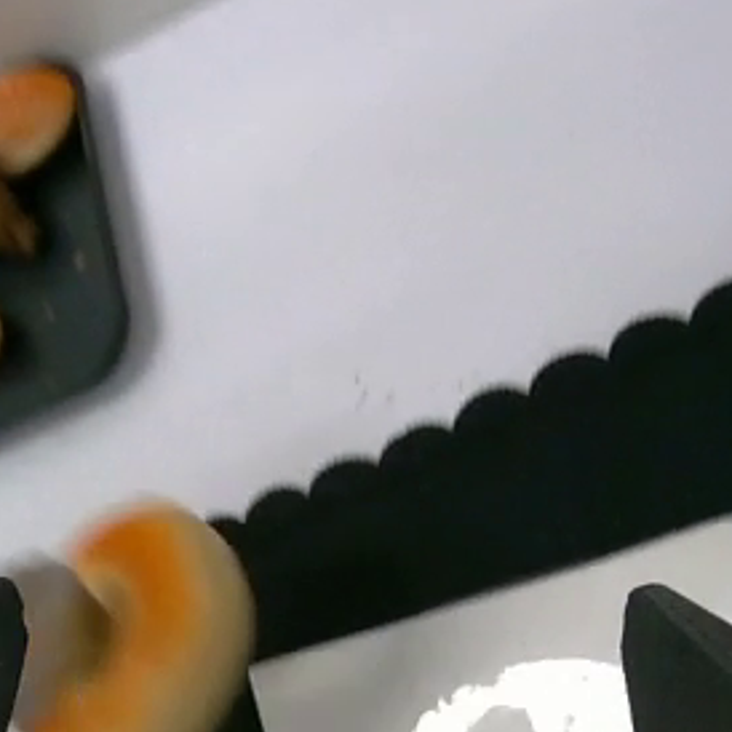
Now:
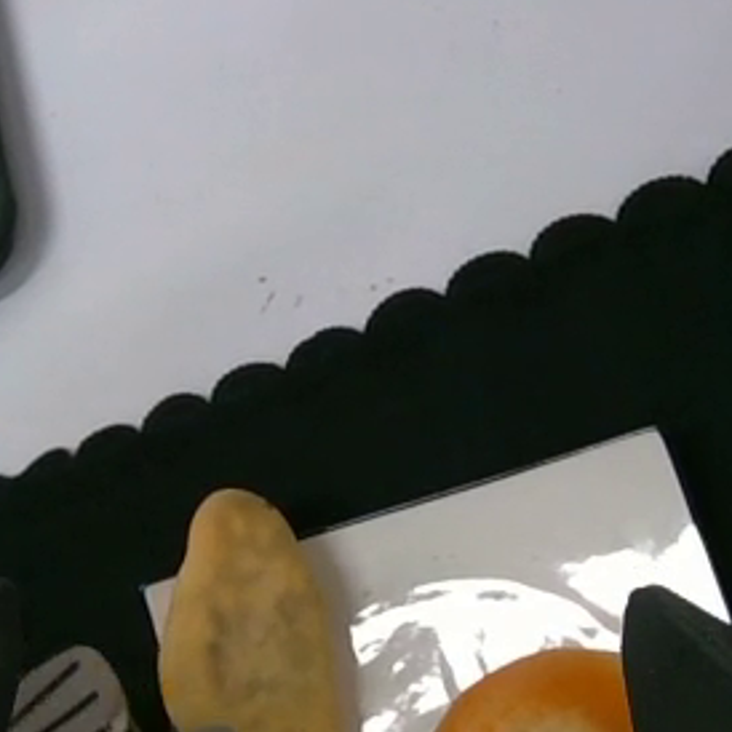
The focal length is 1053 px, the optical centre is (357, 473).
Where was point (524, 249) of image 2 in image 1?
[604, 350]
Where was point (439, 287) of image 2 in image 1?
[523, 386]
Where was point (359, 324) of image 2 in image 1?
[448, 421]
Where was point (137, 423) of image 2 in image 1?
[240, 514]
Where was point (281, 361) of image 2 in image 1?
[375, 456]
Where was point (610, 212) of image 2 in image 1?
[684, 314]
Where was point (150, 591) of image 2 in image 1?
[254, 672]
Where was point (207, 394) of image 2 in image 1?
[305, 487]
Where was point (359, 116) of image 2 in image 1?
[445, 227]
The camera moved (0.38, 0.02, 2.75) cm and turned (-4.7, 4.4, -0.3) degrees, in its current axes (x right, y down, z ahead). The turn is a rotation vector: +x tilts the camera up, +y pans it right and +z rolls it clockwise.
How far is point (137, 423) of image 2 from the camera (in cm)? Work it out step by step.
Same point in image 1: (240, 514)
Lens distortion: small
Without the rotation = (240, 514) rotated by (4.7, -4.4, 0.3) degrees = (157, 427)
Parallax in x = 157 - 137 = 20 px
Pixels from centre = 157 - 357 = -200 px
Depth = (focal length * move right - pixels from centre * move ahead) / parallax = (1053 * 0.38 - (-200) * 2.75) / 20 = (400.14 - (-550)) / 20 = 950.14 / 20 = 47.5 cm
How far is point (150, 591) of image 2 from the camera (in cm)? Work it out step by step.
Same point in image 1: (254, 672)
Lens distortion: small
Without the rotation = (254, 672) rotated by (4.7, -4.4, 0.3) degrees = (172, 585)
Parallax in x = 172 - 150 = 22 px
Pixels from centre = 172 - 357 = -185 px
Depth = (focal length * move right - pixels from centre * move ahead) / parallax = (1053 * 0.38 - (-185) * 2.75) / 22 = (400.14 - (-508.75)) / 22 = 908.89 / 22 = 41.3 cm
